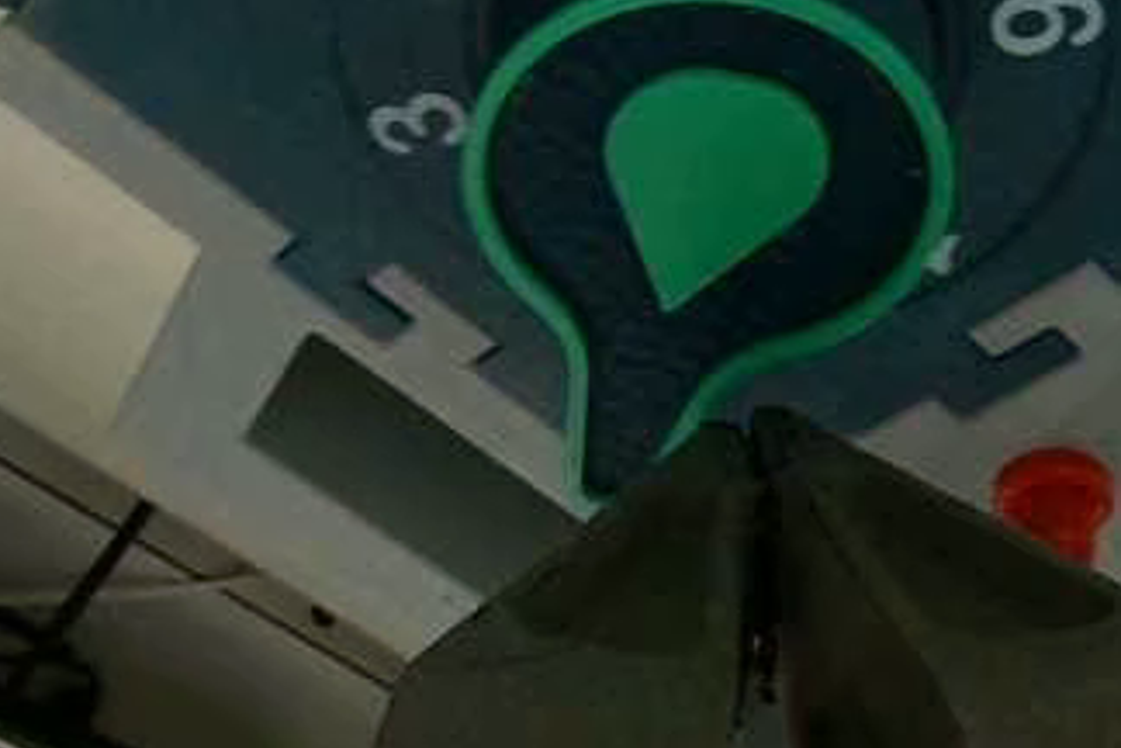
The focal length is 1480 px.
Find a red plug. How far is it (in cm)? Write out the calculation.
Position in the image: (1056, 490)
Opposite edges: (999, 465), (1108, 519)
Apparent size = √((1108 − 999)² + (519 − 465)²) = 122 px
True size ≈ 1.4 cm
Depth = focal length × true size / apparent size = 1480 × 1.4 / 122 = 17.0 cm
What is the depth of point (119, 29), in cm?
14.3
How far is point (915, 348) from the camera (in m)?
0.160
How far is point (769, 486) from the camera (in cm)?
12.1
